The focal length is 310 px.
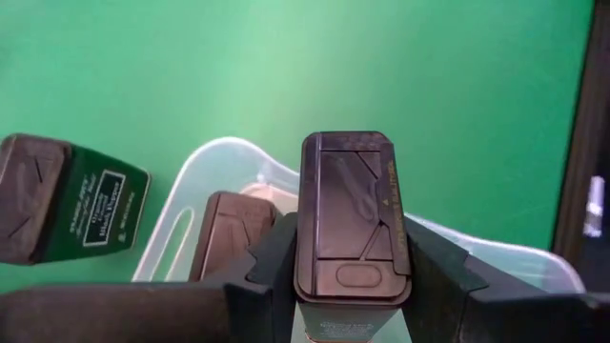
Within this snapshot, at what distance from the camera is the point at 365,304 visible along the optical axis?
0.253 ft

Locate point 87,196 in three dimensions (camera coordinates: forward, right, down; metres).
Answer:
(0.161, -0.116, 0.012)

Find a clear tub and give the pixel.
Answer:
[195,176]

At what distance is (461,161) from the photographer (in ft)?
0.798

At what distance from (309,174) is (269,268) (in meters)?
0.037

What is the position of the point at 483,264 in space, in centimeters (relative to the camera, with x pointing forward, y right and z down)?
(6.8, 3.9, 2.0)

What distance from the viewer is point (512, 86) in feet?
0.844

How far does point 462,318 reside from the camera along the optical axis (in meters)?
0.059

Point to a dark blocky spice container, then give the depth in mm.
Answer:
[352, 206], 90 mm

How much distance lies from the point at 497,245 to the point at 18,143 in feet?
0.994

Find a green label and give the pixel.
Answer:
[66, 199]

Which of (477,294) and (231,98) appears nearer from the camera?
(477,294)

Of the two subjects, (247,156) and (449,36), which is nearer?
(247,156)

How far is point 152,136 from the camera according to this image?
231mm

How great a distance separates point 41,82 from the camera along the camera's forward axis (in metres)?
0.233

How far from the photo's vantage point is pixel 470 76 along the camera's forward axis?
0.256 meters

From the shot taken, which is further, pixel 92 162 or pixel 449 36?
pixel 449 36

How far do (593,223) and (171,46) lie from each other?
0.361 m

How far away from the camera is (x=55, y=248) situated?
146 mm

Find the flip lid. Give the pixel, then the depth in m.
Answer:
[353, 163], 0.098 m

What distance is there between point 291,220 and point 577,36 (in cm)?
32.6
